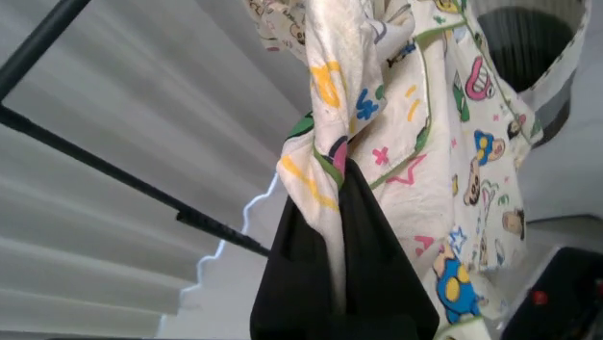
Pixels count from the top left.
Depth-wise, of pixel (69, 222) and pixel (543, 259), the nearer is pixel (543, 259).
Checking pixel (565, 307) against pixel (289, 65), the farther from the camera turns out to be pixel (289, 65).
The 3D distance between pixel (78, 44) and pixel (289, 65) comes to 79 cm.
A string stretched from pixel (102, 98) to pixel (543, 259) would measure 137 cm.
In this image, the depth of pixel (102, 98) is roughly 105 cm.
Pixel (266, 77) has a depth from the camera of 138 cm.
